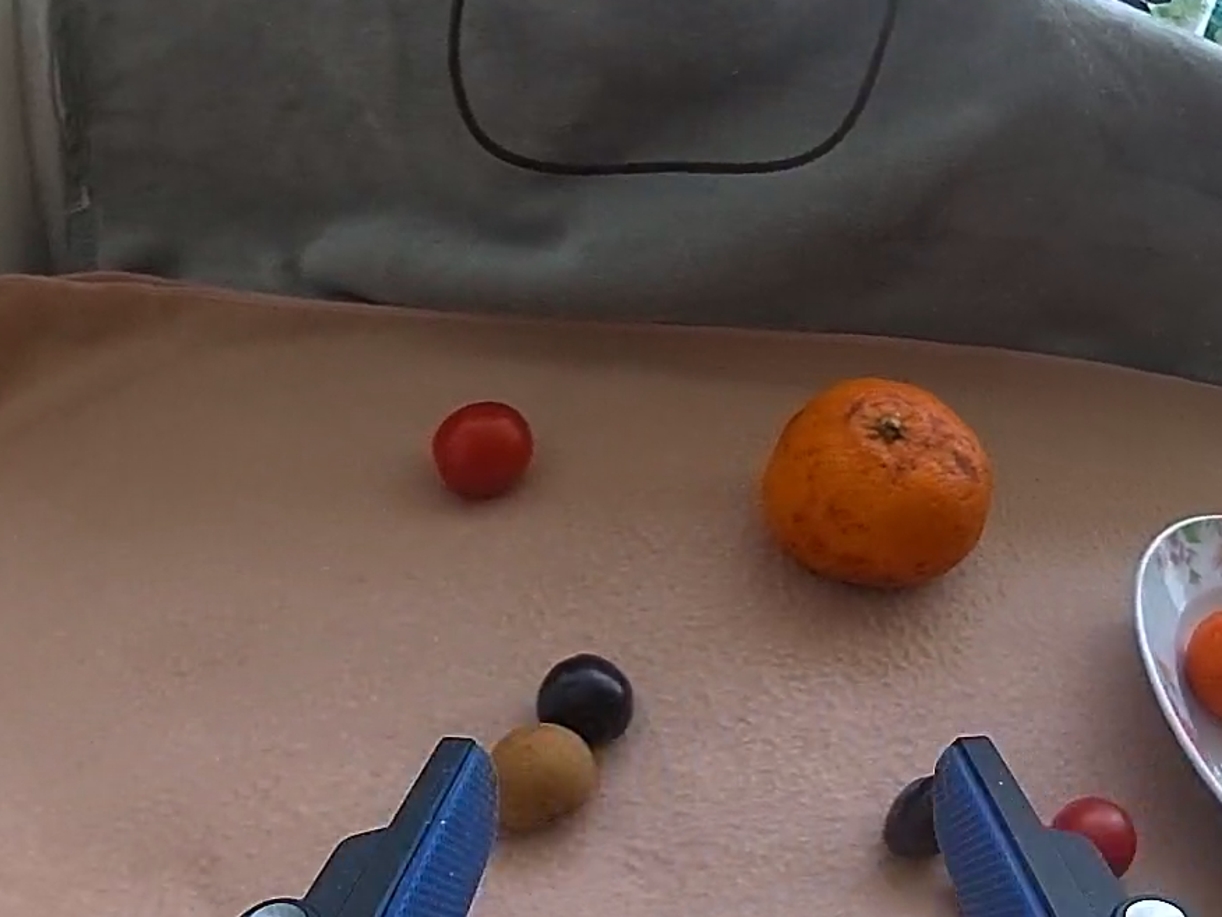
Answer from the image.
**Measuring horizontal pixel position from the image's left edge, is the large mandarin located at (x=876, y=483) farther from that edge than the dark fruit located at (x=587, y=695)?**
Yes

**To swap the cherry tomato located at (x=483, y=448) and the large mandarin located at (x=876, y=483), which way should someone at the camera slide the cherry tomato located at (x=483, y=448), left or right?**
Right

